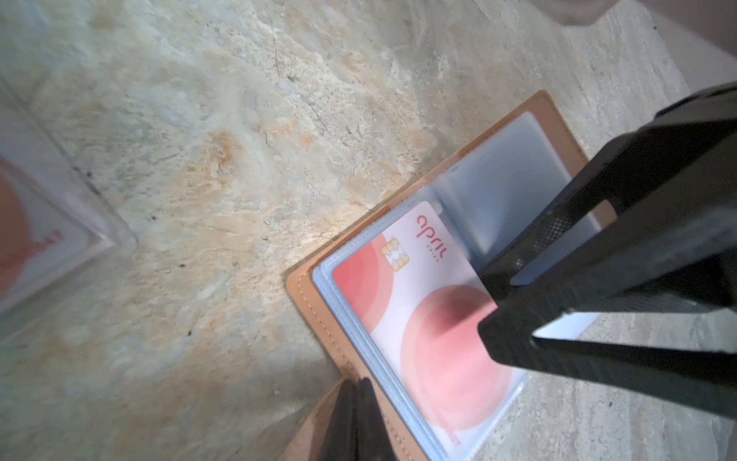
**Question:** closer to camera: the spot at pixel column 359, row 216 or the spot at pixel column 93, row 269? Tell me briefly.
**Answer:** Should be the spot at pixel column 93, row 269.

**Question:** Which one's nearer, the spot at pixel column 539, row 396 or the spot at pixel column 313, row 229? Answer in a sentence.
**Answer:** The spot at pixel column 313, row 229 is closer to the camera.

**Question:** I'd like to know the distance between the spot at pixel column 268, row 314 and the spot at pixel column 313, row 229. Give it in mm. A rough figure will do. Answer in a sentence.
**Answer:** The distance is about 34 mm.

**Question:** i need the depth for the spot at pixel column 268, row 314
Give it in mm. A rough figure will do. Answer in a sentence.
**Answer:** That's 92 mm.

